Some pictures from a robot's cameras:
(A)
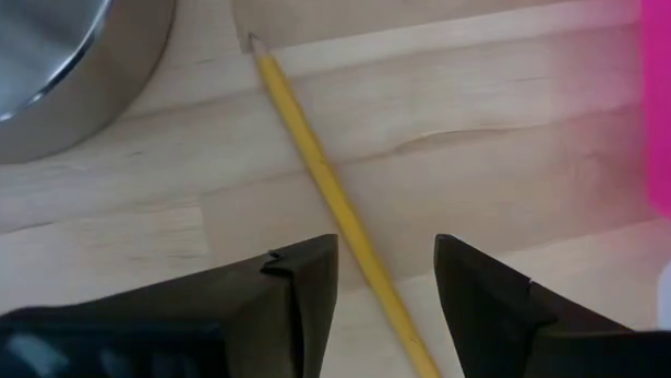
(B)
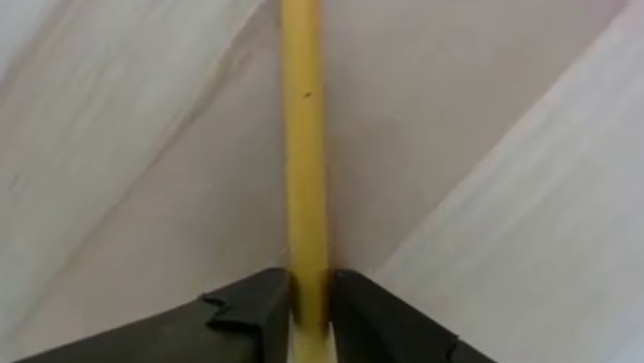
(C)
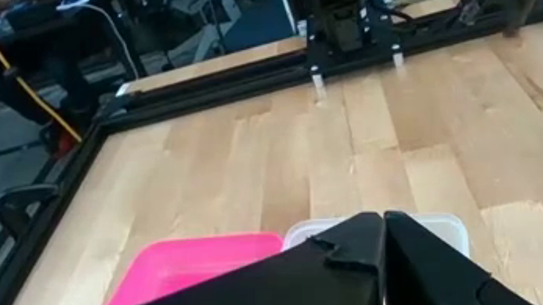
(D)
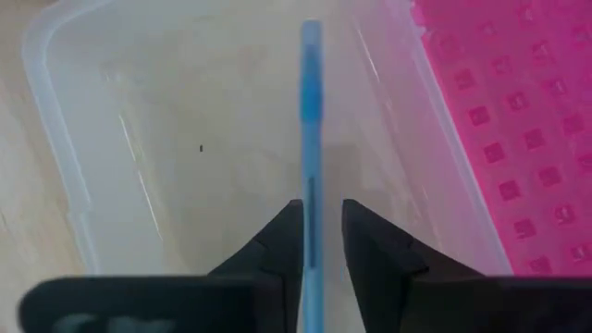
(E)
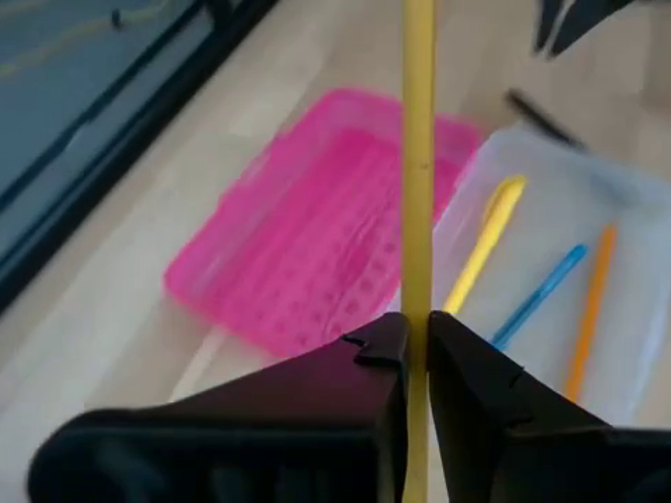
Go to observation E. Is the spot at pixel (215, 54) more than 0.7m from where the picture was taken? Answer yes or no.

no

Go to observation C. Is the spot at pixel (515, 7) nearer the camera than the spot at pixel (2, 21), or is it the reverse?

the spot at pixel (515, 7)

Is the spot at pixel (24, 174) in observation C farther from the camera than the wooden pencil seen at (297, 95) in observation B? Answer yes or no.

yes

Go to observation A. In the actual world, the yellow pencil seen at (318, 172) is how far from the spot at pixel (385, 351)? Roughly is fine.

0.07m

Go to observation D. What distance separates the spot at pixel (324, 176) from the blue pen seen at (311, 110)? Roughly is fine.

0.03m

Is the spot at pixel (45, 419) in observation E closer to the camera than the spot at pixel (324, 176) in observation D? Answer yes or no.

no

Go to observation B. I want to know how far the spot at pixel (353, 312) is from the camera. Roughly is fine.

0.09m

